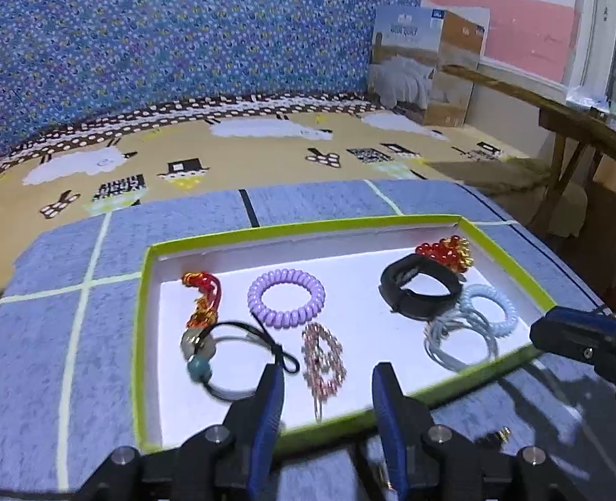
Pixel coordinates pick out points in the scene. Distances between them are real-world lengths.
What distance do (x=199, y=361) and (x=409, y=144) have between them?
34.53 inches

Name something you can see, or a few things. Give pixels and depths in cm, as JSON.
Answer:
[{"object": "green-edged tray", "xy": [138, 328], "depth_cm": 15.4}]

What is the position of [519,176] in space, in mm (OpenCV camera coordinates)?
(587, -228, 751)

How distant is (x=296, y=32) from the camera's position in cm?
114.5

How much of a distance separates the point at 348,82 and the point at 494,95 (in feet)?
2.210

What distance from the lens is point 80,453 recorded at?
0.113 metres

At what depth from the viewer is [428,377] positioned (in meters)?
0.173

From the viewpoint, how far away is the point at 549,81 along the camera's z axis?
89.5 cm

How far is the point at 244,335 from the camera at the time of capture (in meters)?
0.192

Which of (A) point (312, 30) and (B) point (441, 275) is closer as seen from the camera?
(B) point (441, 275)

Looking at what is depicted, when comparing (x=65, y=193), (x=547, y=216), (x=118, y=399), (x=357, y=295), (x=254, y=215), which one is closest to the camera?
(x=118, y=399)

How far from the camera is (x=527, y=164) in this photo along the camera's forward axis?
861 millimetres

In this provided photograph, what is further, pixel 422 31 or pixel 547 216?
pixel 422 31

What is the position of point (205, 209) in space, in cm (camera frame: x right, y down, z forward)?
(-10.6, -4.3, 32.1)

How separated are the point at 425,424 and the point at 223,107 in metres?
1.248

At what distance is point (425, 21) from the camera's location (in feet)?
3.185

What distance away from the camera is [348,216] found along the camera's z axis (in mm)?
325

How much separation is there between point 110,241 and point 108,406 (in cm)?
17.9
